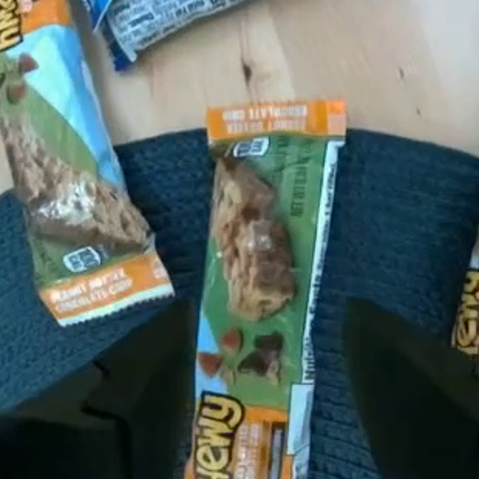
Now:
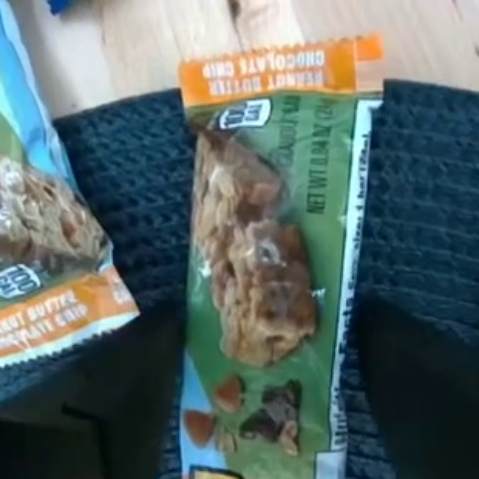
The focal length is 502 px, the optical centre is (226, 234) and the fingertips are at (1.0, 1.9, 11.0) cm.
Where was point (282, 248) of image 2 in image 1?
[272, 239]
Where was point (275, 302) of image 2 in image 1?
[266, 276]
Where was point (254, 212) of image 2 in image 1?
[254, 214]
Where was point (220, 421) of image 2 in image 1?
[224, 359]
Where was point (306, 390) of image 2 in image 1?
[286, 339]
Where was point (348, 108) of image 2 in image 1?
[321, 146]
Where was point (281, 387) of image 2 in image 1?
[269, 336]
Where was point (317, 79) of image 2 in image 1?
[301, 125]
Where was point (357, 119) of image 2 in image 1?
[327, 153]
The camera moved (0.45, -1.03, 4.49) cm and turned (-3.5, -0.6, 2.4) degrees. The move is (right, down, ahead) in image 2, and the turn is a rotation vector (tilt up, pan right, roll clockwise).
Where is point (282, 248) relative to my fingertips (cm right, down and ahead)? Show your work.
In image 1: (272, 239)
Lens distortion: small
Without the rotation = (272, 239) rotated by (3.5, 0.6, -2.4) degrees = (277, 206)
Disparity in y = 206 - 248 = -42 px
Pixels from centre = 206 - 234 = -28 px
Depth = (focal length · move down - pixels from centre · move ahead) / disparity = (502 · (-1.03) - (-28) · 4.49) / (-42) = (-517.06 - (-125.72)) / (-42) = -391.34 / (-42) = 9.3 cm
Right of the camera = (x - centre x) · depth / focal length = (282 - 226) · 9.3 / 502 = 1.0 cm
Down from the camera = (y - centre y) · depth / focal length = (248 - 234) · 9.3 / 502 = 0.3 cm
Offset = (right, down, depth) - fingertips = (1.0, 0.3, 9.3) - (1.0, 1.9, 11.0) = (0.0, -1.6, -1.7) cm
Would the fingertips close on that exact spot? no
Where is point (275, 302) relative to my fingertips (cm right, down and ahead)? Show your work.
In image 1: (266, 276)
Lens distortion: small
Without the rotation = (266, 276) rotated by (3.5, 0.6, -2.4) degrees = (272, 243)
Disparity in y = 243 - 302 = -59 px
Pixels from centre = 243 - 234 = 9 px
Depth = (focal length · move down - pixels from centre · move ahead) / disparity = (502 · (-1.03) - 9 · 4.49) / (-59) = (-517.06 - 40.41) / (-59) = -557.47 / (-59) = 9.4 cm
Right of the camera = (x - centre x) · depth / focal length = (275 - 226) · 9.4 / 502 = 0.9 cm
Down from the camera = (y - centre y) · depth / focal length = (302 - 234) · 9.4 / 502 = 1.3 cm
Offset = (right, down, depth) - fingertips = (0.9, 1.3, 9.4) - (1.0, 1.9, 11.0) = (-0.1, -0.6, -1.6) cm
Would the fingertips close on that exact spot? maybe
